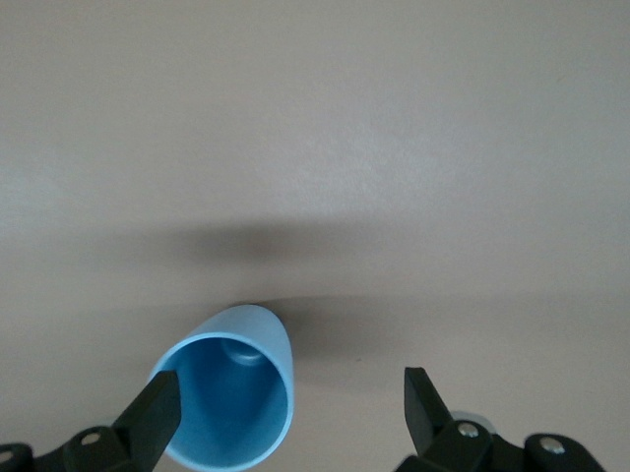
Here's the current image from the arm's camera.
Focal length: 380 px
Question: Along the tool's pointing axis, how far past the tip is the cup at (232, 364)? Reply in plain English.
Answer: 13.5cm.

Question: Is the cup at (232, 364) leftward or rightward of the gripper? Reply in plain English.
Answer: Left, judging by the image.

